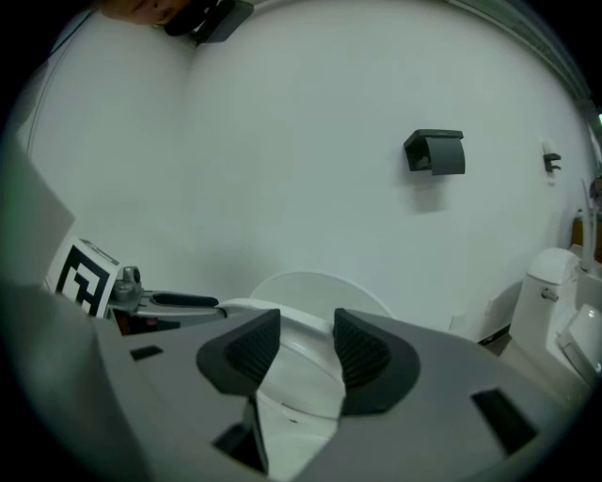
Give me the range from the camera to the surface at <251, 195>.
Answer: 50.8 cm
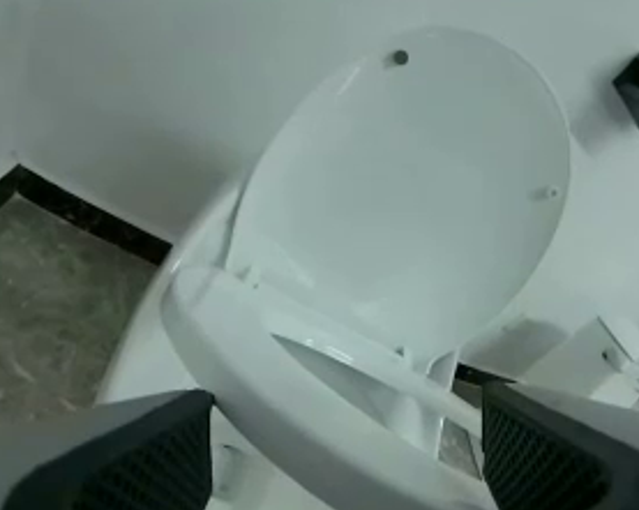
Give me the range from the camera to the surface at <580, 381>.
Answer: 79.3 cm
